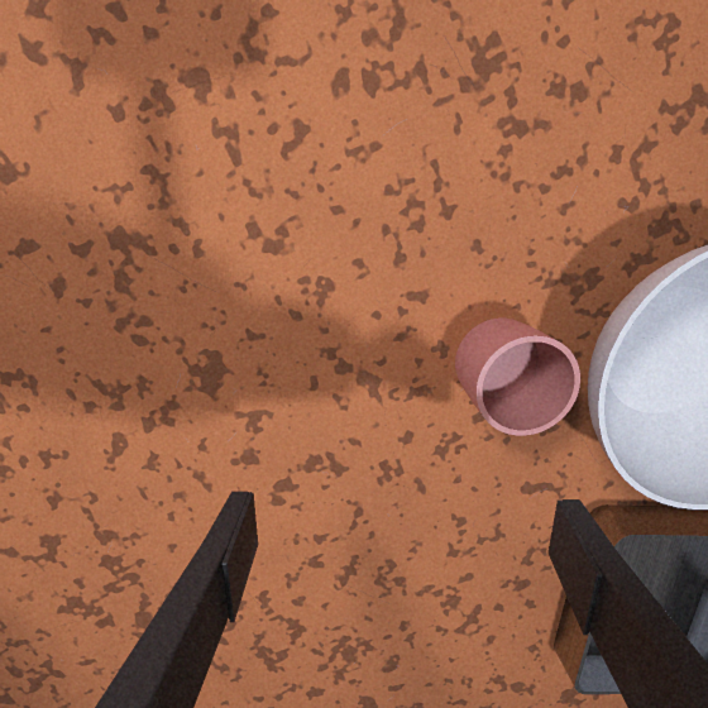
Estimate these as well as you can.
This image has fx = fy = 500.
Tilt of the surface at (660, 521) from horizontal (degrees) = 90
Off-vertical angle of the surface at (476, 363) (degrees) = 0
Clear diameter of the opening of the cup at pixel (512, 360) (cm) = 4.0
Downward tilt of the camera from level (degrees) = 72
